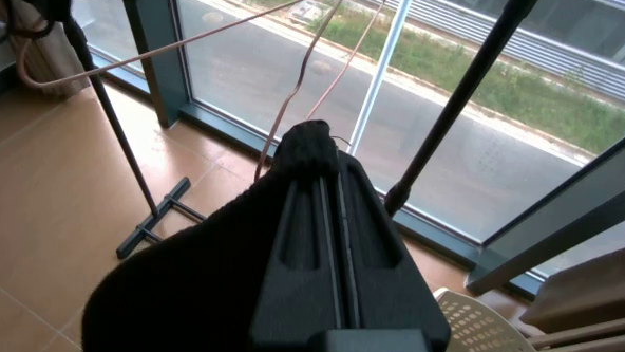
(1) Find the real distance, not the image one, between the spot at pixel <24, 162> and the spot at pixel <451, 242>. I need it in metres.
Solution: 1.69 metres.
(2) Find the real distance, not the image one, between the spot at pixel <526, 195> and the spot at pixel <413, 212>. I need it in metres.
Solution: 0.41 metres.
(3) Find the real distance, not the image one, between the spot at pixel <32, 113> and the spot at pixel <583, 189>. I need it in metres.
Solution: 1.98 metres.
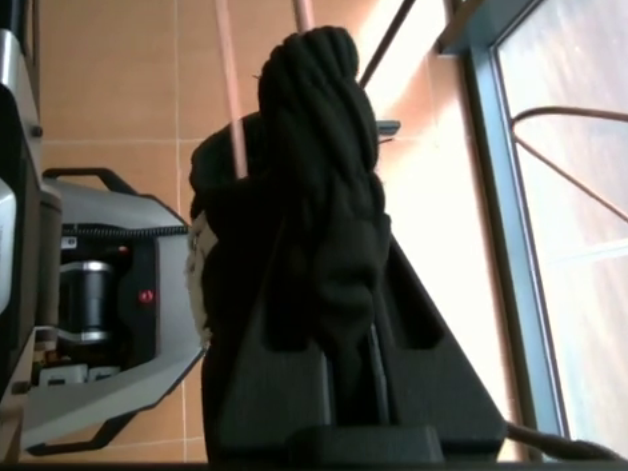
(4) Find the real distance, not the image one, between the spot at pixel <423, 238> and the spot at pixel <188, 452>. I need it in metres.
Solution: 0.83 metres.
(5) Find the real distance, not the image one, between the spot at pixel <582, 15> and the spot at pixel <619, 388>. I need it in metres.
Solution: 0.97 metres.
(6) Find the real distance, not the image one, between the spot at pixel <2, 60> and the spot at pixel <455, 59>. I need it in metres.
Solution: 1.27 metres.
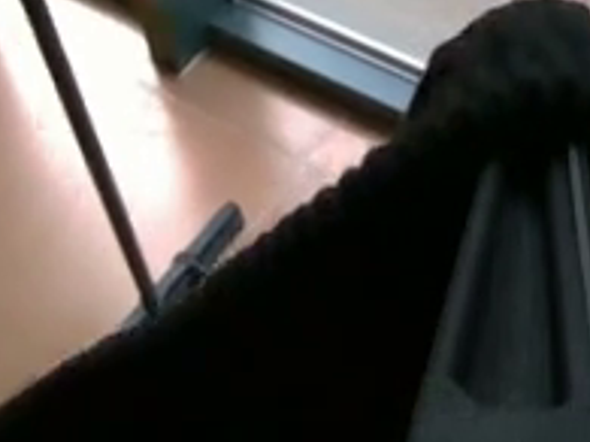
(7) Find the real distance, not the image one, between the spot at pixel <137, 83> and the spot at pixel <307, 86>. I need it in metres.
Solution: 0.27 metres.
(8) Find the real distance, not the image one, between the spot at pixel <113, 307> and the spot at pixel <164, 186>. I need it in metres.
Solution: 0.21 metres.
(9) Find the real distance, not the image one, between the spot at pixel <288, 28> and the spot at pixel <16, 249>. I need it in metres.
Solution: 0.54 metres.
